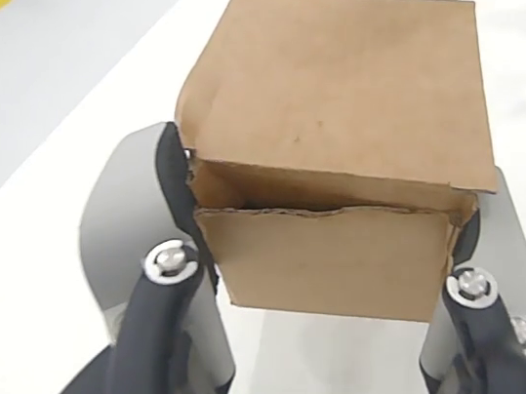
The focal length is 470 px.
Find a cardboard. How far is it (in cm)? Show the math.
Location: (336, 132)
Opposite edges: (189, 150), (493, 163)
Apparent size = sqrt((493 - 189)^2 + (163 - 150)^2) = 304 px
Real size ≈ 7.2 cm
Distance from the camera = focal length * real size / apparent size = 470 * 7.2 / 304 = 11.1 cm
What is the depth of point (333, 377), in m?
0.218
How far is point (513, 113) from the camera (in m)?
0.316
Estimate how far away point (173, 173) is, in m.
0.109
